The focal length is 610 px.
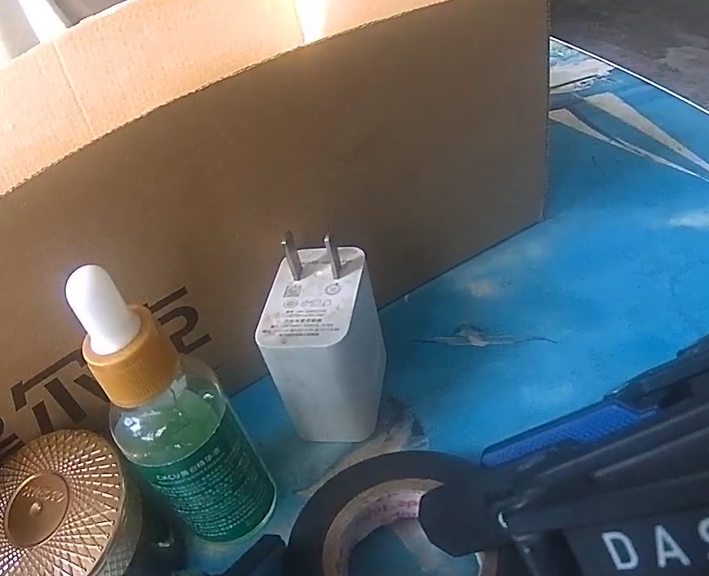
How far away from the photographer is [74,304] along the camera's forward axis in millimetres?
125

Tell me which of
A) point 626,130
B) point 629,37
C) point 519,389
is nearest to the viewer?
point 519,389

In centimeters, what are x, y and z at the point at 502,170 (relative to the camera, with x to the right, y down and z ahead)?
(5.8, -4.8, 23.7)

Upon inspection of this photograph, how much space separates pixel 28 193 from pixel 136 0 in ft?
0.767

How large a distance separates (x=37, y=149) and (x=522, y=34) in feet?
0.916

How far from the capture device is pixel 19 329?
6.32 inches

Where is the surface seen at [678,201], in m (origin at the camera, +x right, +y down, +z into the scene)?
(0.154, -0.048, 0.266)

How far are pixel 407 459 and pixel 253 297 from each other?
79mm

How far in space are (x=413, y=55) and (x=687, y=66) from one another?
172.5cm

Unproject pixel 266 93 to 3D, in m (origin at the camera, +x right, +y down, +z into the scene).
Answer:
(-0.026, -0.056, 0.168)

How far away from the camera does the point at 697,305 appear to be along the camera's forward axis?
21.4cm

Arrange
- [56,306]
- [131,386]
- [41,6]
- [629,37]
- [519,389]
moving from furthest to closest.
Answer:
[629,37] → [41,6] → [519,389] → [56,306] → [131,386]

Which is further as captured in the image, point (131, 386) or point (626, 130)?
point (626, 130)

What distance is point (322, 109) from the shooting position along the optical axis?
18.0 cm

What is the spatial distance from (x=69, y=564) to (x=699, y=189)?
30.8cm

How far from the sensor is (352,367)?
0.177 metres

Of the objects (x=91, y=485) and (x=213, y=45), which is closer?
(x=91, y=485)

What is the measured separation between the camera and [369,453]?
0.192 m

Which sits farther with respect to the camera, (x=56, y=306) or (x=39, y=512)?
(x=56, y=306)

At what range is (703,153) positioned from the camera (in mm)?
298

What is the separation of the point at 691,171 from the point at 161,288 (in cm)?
26.5

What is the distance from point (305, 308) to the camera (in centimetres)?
17.9

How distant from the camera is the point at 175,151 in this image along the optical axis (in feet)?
0.535
